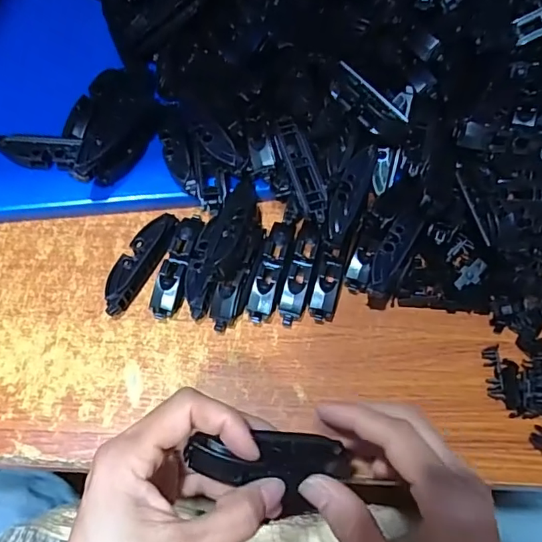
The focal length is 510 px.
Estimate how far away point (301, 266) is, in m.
0.343
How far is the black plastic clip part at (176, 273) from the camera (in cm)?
35.1
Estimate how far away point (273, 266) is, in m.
0.341
